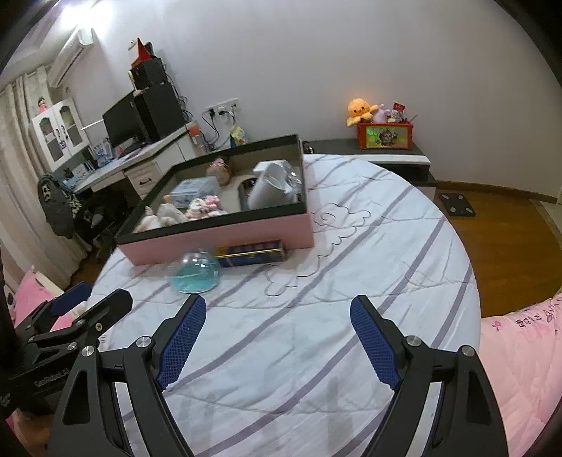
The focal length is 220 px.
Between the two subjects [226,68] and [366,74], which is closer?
[366,74]

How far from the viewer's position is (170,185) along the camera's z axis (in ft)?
1.337

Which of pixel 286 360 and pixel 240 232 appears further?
pixel 240 232

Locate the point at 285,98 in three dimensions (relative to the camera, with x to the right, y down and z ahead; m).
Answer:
(0.057, -0.896, 1.151)

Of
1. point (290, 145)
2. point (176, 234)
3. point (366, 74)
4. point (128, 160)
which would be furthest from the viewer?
point (128, 160)

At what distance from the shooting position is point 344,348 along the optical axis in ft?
0.491

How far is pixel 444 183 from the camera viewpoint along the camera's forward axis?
4.102ft

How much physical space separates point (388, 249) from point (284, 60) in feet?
4.359

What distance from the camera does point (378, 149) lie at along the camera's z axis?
3.477 ft

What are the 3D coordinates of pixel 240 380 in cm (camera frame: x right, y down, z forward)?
(-2.9, 11.3, 14.8)

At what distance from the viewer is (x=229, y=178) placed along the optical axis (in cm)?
38.9

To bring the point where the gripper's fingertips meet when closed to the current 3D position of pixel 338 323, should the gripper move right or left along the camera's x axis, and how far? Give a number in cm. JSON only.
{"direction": "right", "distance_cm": 5.1}

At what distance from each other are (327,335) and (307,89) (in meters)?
1.369

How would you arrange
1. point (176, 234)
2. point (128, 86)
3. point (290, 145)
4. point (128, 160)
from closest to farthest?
point (176, 234) < point (290, 145) < point (128, 160) < point (128, 86)

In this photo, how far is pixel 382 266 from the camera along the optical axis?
0.195m

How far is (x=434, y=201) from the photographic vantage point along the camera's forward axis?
3.978 feet

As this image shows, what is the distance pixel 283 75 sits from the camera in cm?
104.1

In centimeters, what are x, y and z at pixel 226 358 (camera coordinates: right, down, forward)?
(-4.3, 10.2, 16.5)

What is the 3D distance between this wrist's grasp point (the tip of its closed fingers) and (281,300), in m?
0.072

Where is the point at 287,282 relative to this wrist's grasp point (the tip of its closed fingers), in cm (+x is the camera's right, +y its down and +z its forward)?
(1.0, 0.5, 8.4)

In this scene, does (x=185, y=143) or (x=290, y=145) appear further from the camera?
(x=185, y=143)

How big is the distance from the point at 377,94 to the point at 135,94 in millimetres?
1500

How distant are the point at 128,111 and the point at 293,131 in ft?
4.219

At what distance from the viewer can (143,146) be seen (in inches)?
47.92

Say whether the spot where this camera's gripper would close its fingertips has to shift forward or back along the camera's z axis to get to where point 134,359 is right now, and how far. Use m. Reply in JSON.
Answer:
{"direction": "back", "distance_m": 0.071}

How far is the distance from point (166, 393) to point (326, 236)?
236 millimetres

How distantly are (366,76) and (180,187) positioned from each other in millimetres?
1267
